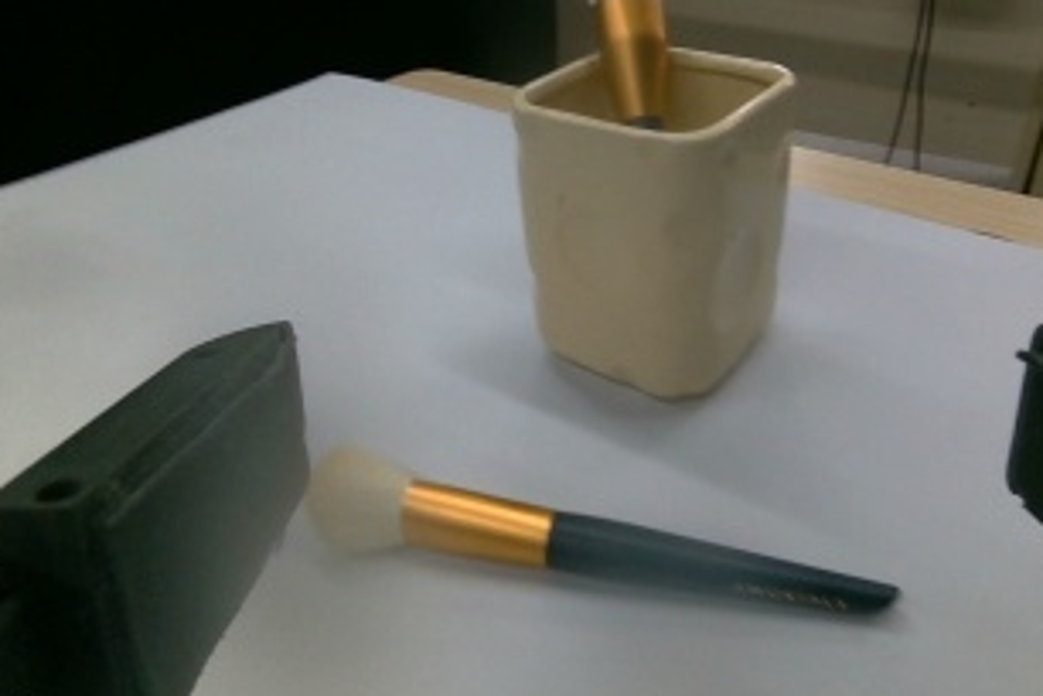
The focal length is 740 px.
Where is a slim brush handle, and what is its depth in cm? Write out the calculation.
Pixel: (601, 547)
Endpoints: (549, 538), (887, 605)
Size in pixels = √((887 − 549)² + (605 − 538)²) = 345 px
True size ≈ 9.6 cm
Distance from the camera = focal length × true size ÷ size in pixels = 740 × 9.6 ÷ 345 = 20.6 cm
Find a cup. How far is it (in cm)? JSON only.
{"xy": [652, 206], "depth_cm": 23.0}
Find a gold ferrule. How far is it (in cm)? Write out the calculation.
Pixel: (455, 520)
Endpoints: (403, 510), (547, 538)
Size in pixels = √((547 − 403)² + (538 − 510)²) = 147 px
True size ≈ 4.5 cm
Distance from the camera = focal length × true size ÷ size in pixels = 740 × 4.5 ÷ 147 = 22.7 cm
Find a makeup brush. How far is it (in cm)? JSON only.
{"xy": [376, 510], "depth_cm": 22.2}
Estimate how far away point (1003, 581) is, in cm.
21.1
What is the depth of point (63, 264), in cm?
39.7
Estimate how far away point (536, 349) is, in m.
0.314
